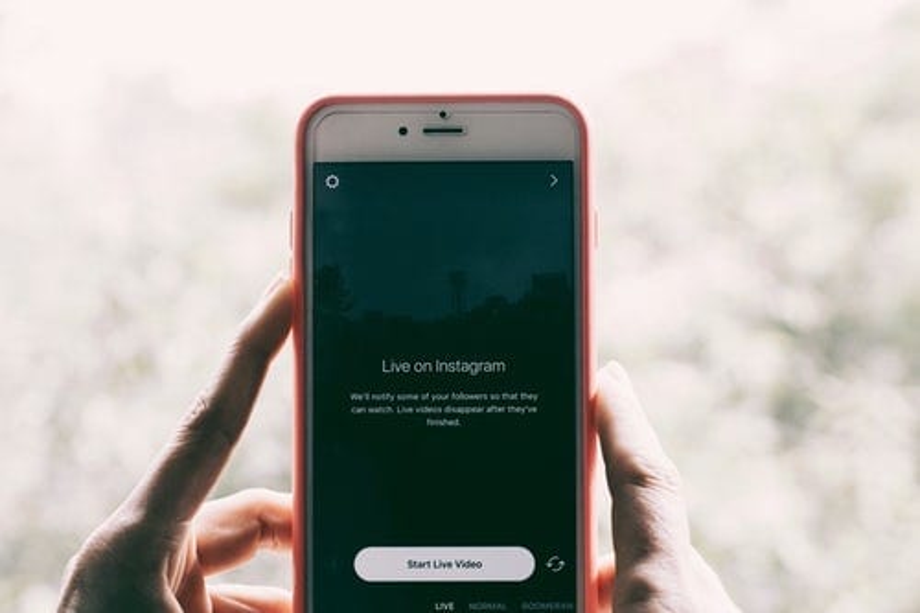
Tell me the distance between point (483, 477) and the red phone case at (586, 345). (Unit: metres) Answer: 0.044 metres
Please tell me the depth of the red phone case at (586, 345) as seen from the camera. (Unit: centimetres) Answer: 45.3 centimetres
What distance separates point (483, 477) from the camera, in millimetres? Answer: 454 millimetres
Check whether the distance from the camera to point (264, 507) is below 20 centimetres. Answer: no
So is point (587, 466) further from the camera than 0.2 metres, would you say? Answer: yes
